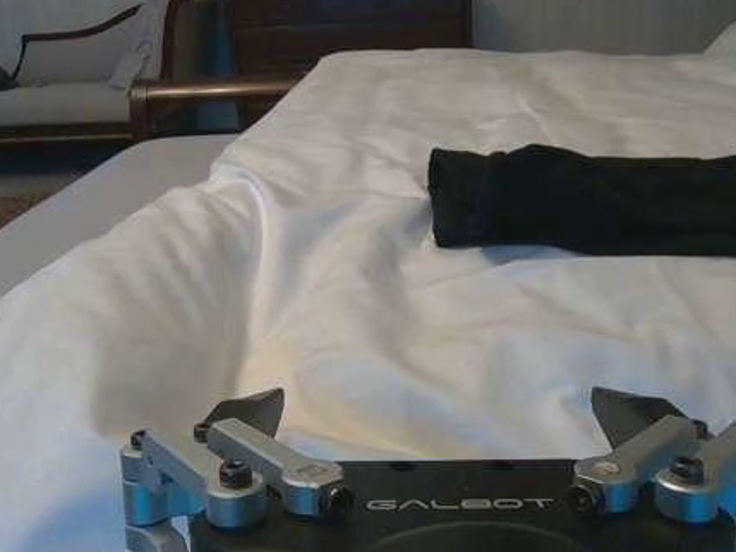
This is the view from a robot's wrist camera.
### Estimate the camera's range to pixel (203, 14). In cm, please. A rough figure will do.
308 cm

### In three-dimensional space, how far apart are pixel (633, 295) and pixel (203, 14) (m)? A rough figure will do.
3.09 m

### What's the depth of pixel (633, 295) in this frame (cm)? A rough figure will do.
38 cm

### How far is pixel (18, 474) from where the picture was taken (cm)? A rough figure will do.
26 cm

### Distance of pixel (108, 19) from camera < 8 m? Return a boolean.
true

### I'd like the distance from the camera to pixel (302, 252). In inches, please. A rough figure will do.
20 in

